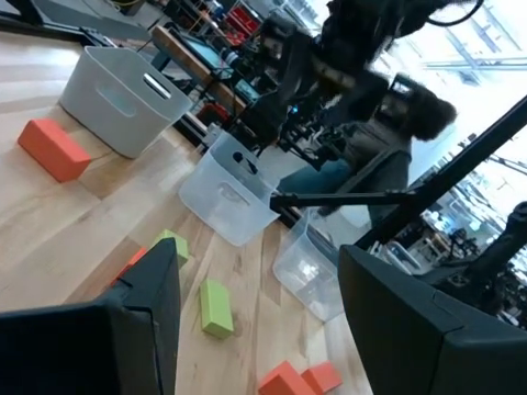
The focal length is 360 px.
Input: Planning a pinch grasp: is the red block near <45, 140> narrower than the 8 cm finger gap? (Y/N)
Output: Y
